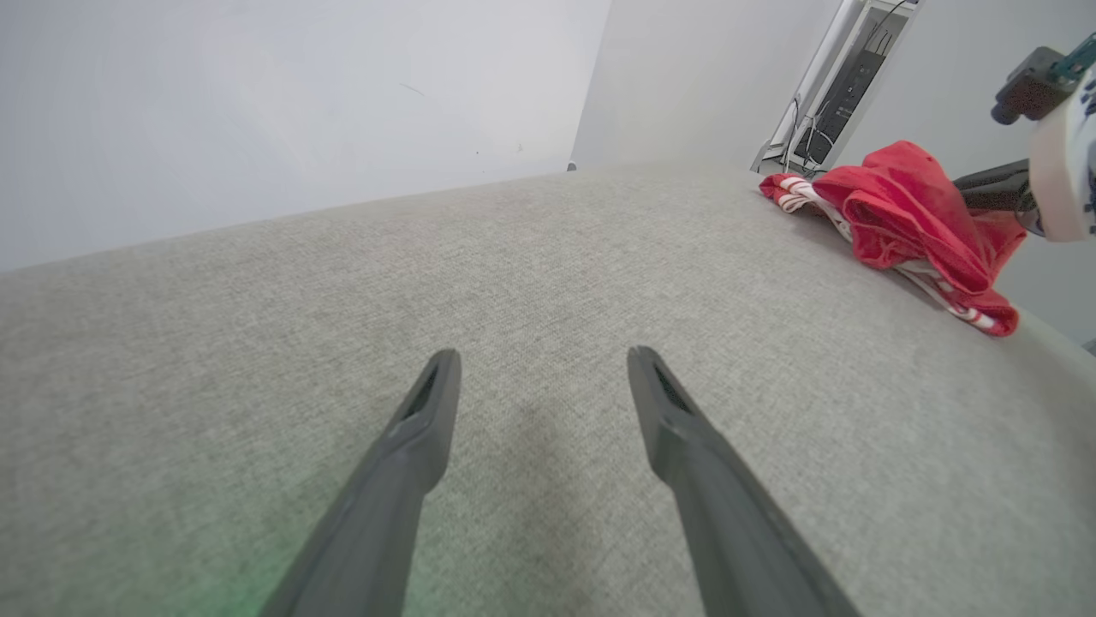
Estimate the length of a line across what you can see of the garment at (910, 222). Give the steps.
Real size ≈ 8.4 cm
Edges: (879, 269), (944, 173)
Apparent size = √((944 − 879)² + (269 − 173)²) = 116 px
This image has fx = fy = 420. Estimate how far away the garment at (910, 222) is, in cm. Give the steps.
Distance from the camera = focal length × real size ÷ apparent size = 420 × 8.4 ÷ 116 = 30.4 cm
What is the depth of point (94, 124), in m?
0.254
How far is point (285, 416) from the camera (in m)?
0.110
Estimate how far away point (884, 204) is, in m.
0.286
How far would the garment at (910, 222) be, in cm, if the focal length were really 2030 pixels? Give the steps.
Distance from the camera = focal length × real size ÷ apparent size = 2030 × 8.4 ÷ 116 = 147.0 cm
